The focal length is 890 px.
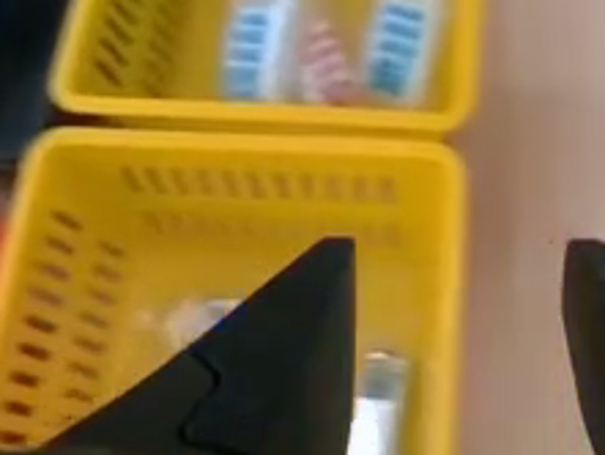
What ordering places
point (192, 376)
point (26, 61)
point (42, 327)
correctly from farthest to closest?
point (26, 61)
point (42, 327)
point (192, 376)

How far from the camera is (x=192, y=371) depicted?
0.075m

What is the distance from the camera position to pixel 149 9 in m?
0.280

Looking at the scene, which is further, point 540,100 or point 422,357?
point 540,100

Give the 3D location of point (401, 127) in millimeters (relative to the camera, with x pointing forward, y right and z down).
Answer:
(221, 25, -25)

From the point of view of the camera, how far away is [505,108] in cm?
28.0

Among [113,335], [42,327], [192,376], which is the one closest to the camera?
[192,376]

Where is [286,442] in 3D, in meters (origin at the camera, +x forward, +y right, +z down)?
(0.071, -0.001, 0.016)

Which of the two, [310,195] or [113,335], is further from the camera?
[113,335]

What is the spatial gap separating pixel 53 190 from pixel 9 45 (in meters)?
0.102

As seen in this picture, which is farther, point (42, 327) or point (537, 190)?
point (537, 190)

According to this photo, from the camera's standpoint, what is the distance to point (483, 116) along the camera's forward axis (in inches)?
11.04

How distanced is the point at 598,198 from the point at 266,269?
0.103m

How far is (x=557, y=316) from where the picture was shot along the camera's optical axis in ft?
0.841

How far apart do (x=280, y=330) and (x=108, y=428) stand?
0.020 m

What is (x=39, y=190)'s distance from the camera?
0.234 metres

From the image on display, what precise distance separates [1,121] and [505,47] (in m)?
0.171

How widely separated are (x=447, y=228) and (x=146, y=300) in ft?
0.345

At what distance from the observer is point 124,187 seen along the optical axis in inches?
9.93

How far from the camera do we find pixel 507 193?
10.66 inches

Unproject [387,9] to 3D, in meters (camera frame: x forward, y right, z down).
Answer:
(0.255, 0.025, -0.064)

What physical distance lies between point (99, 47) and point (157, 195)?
4.6 centimetres

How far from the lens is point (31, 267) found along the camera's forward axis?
233 mm
